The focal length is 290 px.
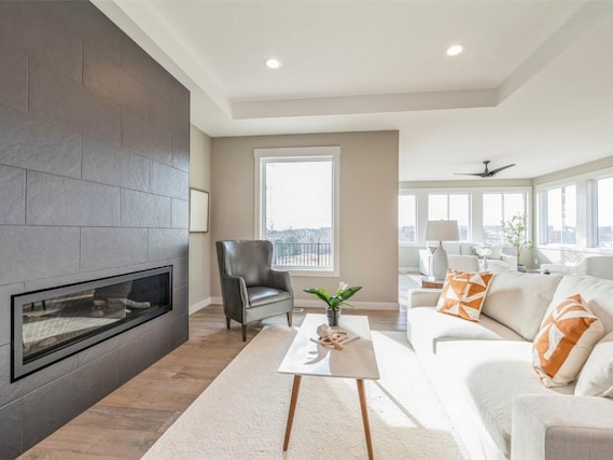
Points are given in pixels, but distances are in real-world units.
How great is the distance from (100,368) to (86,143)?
58.0 inches

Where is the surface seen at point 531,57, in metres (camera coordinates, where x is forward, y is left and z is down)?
(2.66, -2.08, -1.59)

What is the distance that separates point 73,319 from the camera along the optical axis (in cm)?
188

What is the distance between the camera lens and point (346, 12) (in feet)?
7.21

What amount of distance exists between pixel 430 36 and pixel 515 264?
218 inches

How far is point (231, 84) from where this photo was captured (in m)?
3.38

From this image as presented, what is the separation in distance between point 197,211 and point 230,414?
2.84 m

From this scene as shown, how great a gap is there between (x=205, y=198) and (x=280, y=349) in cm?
252

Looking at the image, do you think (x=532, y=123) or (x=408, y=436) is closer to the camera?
(x=408, y=436)

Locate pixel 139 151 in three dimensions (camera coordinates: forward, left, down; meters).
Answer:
(2.35, 1.31, -0.62)

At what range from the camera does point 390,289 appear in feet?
13.5

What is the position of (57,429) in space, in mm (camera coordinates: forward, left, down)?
(1694, 1398, 1122)

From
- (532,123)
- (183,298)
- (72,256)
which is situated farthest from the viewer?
(532,123)

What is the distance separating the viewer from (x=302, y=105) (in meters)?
3.61

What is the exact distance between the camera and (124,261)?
221cm

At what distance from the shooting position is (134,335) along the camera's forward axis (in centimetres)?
230

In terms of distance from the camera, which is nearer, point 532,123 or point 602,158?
point 532,123

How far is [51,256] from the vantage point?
5.48 ft

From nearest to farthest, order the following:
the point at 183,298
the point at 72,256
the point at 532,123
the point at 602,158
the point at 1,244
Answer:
the point at 1,244 → the point at 72,256 → the point at 183,298 → the point at 532,123 → the point at 602,158

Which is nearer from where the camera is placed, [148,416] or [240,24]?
[148,416]

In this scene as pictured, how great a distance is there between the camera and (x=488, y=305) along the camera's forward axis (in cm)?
233

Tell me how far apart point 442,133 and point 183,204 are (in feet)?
11.9

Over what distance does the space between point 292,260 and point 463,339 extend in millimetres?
2941
